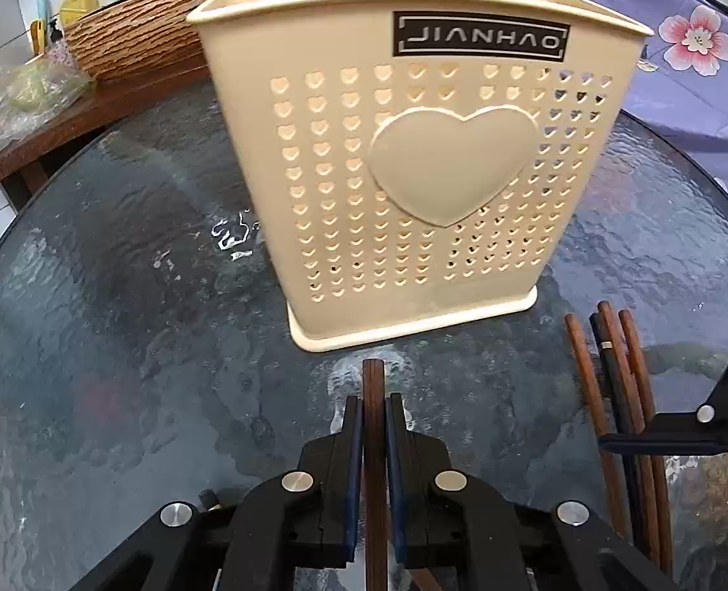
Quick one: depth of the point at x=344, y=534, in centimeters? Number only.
6.8
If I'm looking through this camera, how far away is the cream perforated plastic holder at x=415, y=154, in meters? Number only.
0.112
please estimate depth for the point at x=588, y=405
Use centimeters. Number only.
16.7
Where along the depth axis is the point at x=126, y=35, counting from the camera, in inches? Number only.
16.8
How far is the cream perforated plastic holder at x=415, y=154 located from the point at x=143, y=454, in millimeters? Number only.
179
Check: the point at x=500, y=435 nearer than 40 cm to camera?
Yes.
